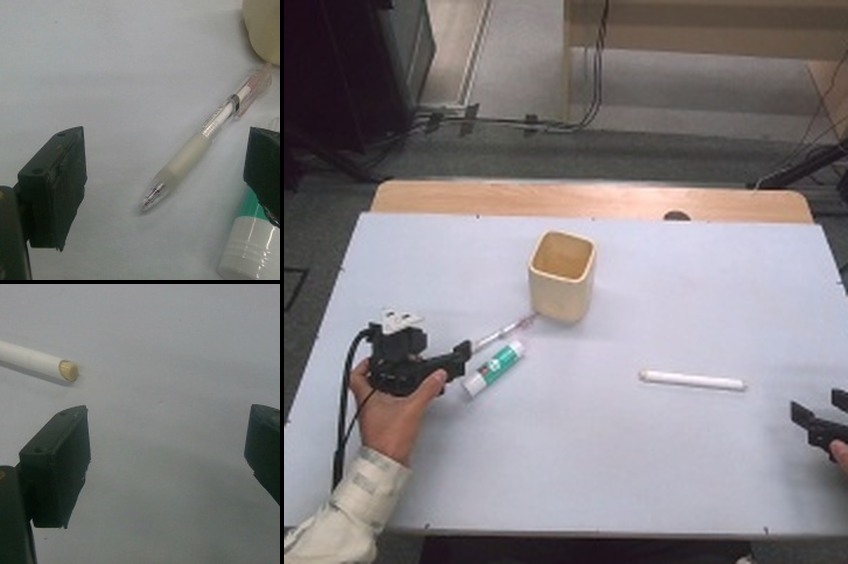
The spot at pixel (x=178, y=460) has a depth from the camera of 132 mm.
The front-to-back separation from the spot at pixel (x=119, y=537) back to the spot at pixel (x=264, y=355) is 35 mm.
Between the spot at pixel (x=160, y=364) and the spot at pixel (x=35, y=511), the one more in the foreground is the spot at pixel (x=35, y=511).
